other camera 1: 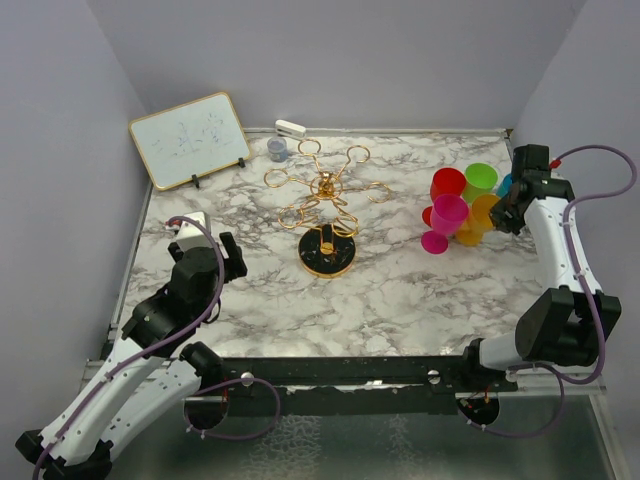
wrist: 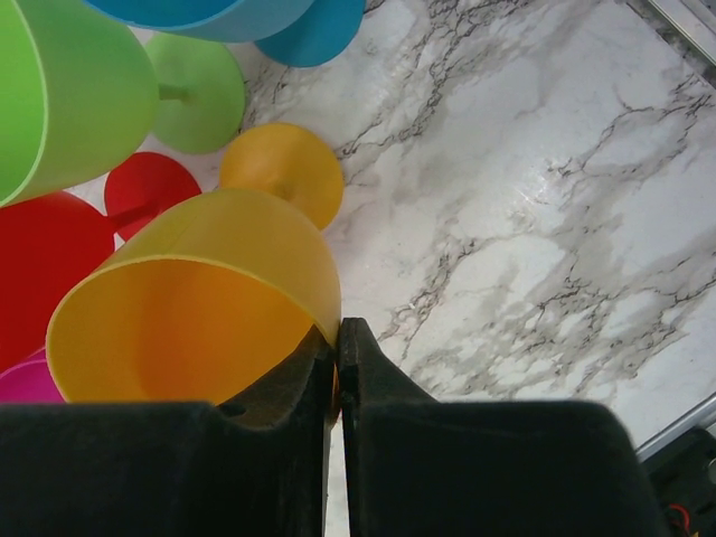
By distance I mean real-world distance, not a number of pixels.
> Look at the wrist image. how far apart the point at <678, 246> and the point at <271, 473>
about 12.4 in
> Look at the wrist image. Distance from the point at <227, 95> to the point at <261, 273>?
about 8.0 in
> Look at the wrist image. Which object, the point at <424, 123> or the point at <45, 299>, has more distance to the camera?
the point at <424, 123>
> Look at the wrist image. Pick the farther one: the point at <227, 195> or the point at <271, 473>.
the point at <227, 195>
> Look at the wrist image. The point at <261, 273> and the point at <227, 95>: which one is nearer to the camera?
the point at <261, 273>
